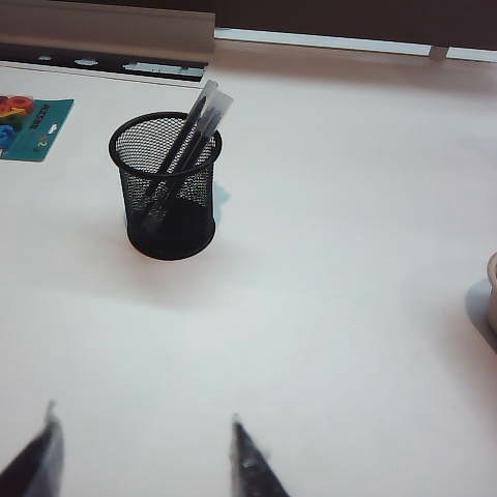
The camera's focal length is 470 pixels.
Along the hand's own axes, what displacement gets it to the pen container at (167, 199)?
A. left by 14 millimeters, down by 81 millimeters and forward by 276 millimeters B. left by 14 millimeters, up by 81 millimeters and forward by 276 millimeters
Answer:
A
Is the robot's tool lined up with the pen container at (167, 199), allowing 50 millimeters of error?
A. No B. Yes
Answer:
A
